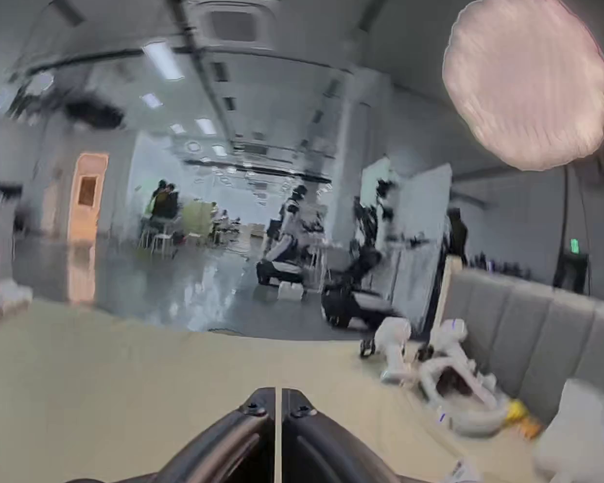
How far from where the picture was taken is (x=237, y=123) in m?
6.745

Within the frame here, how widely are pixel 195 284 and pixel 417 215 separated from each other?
2.966 m

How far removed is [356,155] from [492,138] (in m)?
4.981

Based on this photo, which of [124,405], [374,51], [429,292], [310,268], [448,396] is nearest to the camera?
[124,405]

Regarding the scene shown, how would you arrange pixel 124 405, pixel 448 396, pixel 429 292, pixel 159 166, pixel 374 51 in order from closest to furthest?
pixel 124 405
pixel 448 396
pixel 429 292
pixel 374 51
pixel 159 166

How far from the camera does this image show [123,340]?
689 mm

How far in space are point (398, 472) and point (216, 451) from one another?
508 millimetres

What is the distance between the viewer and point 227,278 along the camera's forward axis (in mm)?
4213

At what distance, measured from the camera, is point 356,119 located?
228.27 inches

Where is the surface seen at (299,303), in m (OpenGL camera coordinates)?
(-0.032, -0.759, -3.330)

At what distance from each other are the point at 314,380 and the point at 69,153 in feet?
26.826

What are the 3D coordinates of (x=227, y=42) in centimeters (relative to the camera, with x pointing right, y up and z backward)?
(-90.4, 263.8, -294.5)

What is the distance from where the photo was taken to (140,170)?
20.023 ft

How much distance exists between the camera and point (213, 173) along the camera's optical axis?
6.630m

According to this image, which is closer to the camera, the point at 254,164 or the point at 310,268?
the point at 310,268

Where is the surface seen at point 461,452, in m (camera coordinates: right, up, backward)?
(0.352, -0.429, -0.404)

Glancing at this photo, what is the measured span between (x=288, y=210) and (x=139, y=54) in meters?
3.909

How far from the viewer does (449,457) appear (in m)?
0.393

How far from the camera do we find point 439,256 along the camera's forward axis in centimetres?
248.8

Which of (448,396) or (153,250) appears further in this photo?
(153,250)

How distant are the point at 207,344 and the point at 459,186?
9096mm

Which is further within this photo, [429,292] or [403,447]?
[429,292]

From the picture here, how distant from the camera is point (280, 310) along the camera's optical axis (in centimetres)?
294.3
